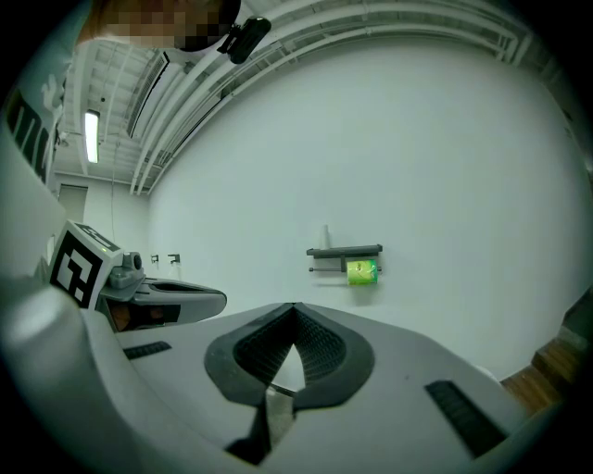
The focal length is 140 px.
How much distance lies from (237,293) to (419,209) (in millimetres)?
1104

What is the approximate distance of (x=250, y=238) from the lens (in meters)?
0.823

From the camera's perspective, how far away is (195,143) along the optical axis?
4.342ft

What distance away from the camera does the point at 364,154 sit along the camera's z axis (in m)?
0.548

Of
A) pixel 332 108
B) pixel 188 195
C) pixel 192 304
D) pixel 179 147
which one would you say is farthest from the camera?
pixel 179 147

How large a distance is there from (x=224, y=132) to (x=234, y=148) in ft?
1.062

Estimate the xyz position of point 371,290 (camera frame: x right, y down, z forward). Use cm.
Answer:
(31.9, 24.2, 52.1)

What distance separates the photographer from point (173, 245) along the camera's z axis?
145.1cm

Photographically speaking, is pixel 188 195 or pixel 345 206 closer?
pixel 345 206

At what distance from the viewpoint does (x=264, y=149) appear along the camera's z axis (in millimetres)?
806

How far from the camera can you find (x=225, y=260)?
93.1 cm

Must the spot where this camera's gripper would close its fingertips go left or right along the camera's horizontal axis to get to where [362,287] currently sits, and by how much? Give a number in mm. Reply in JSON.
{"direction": "right", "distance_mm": 295}

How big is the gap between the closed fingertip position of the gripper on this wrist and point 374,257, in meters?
0.538

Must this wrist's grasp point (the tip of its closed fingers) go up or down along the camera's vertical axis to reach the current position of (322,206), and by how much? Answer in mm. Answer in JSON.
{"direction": "up", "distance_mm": 173}

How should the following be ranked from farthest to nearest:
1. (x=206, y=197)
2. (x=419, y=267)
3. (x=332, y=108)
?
1. (x=206, y=197)
2. (x=332, y=108)
3. (x=419, y=267)

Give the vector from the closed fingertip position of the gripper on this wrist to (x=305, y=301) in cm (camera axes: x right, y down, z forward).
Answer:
(5.8, 28.7, 54.4)

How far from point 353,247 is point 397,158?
438mm

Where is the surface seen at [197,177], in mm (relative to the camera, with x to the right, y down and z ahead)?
(-980, -562, 1193)

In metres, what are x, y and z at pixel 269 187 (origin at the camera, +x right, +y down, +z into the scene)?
(-0.148, -0.260, 0.773)

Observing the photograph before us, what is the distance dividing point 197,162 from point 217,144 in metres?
0.361

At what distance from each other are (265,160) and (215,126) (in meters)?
0.995

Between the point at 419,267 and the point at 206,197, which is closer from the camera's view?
the point at 419,267

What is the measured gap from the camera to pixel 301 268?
2.190ft

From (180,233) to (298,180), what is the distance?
1.520 m

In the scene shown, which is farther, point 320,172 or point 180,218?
point 180,218

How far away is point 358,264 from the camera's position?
18.67 inches

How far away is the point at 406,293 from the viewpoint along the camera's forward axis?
45.3 centimetres
